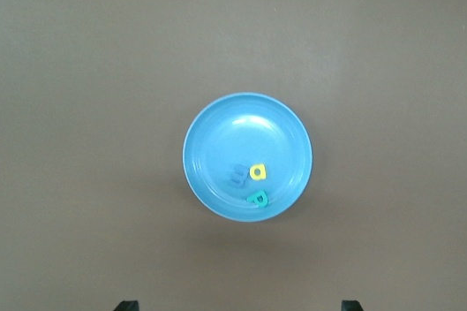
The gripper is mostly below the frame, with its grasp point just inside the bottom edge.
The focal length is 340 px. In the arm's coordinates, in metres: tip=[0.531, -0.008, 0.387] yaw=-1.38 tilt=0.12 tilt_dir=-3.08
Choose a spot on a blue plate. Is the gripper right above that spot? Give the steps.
Blue plate: at (226, 135)
Spot straight below the gripper: (260, 167)
Error right in the image ≈ -0.051 m
Error up in the image ≈ 0.051 m
Image right, in the arm's axes = (cos(yaw), sin(yaw)) = (cos(-1.38), sin(-1.38)) = (0.190, -0.982)
Image up, in the arm's axes = (-sin(yaw), cos(yaw)) = (0.982, 0.190)
Move = error right × image right + error up × image up = -0.051 × (0.190, -0.982) + 0.051 × (0.982, 0.190) = (0.040, 0.060) m
New position = tip + move = (0.531, -0.008) + (0.040, 0.060) = (0.571, 0.052) m
Distance to move = √(0.040² + 0.060²) = 0.072 m
Lined up (within 0.02 m)? 0.072 ≥ 0.02, so no
